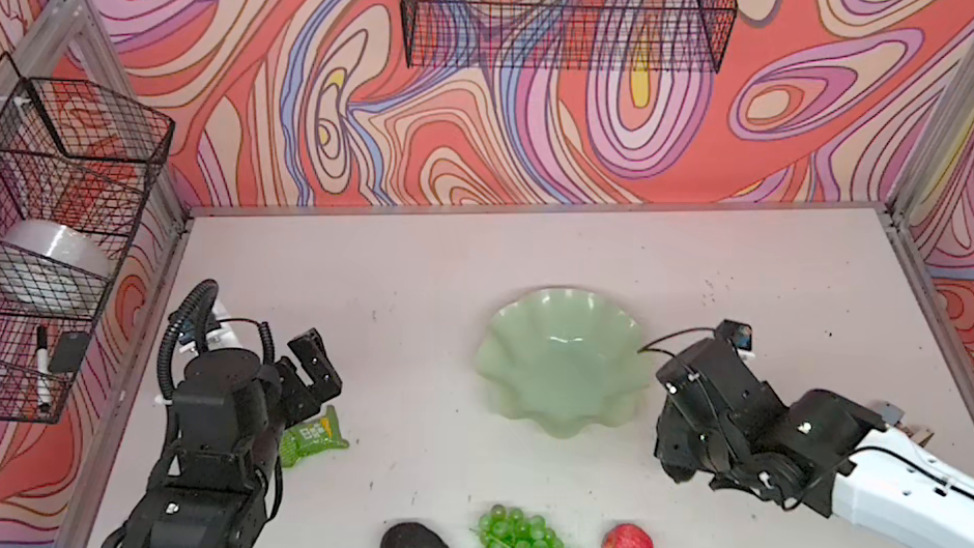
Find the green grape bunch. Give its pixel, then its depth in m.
(520, 545), 0.827 m
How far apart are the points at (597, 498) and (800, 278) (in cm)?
49.1
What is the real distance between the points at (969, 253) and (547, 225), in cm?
63.3
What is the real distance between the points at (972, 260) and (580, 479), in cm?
67.2
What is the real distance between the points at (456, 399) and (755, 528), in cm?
40.3
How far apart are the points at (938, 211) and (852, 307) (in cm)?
23.7
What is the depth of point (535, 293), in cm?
107.6
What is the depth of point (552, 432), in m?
0.907
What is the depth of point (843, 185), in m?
1.272
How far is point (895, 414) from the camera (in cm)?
98.2
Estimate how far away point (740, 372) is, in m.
0.619
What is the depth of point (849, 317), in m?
1.115
